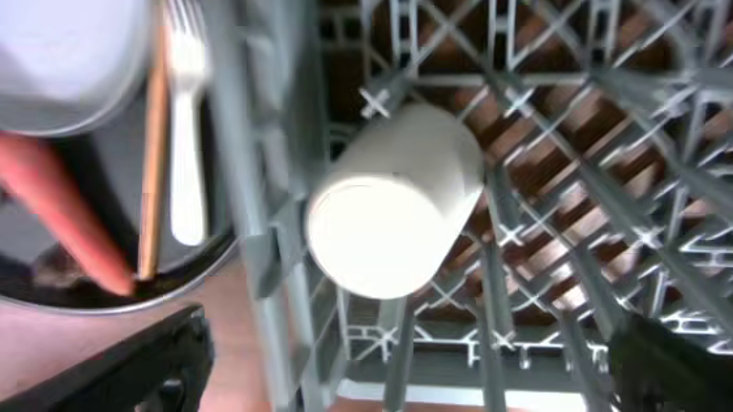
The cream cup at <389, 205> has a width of 5.8 cm.
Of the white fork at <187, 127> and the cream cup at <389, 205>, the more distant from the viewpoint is the white fork.
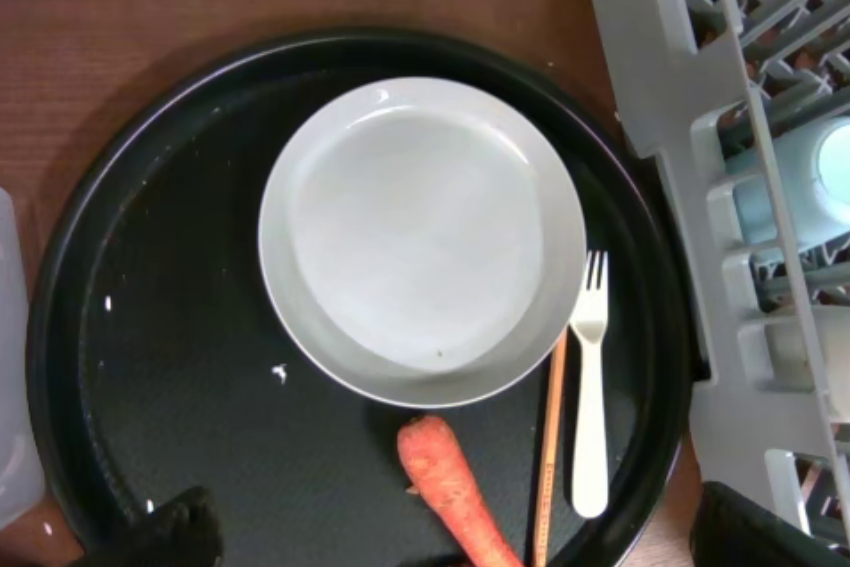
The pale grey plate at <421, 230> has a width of 18.8 cm.
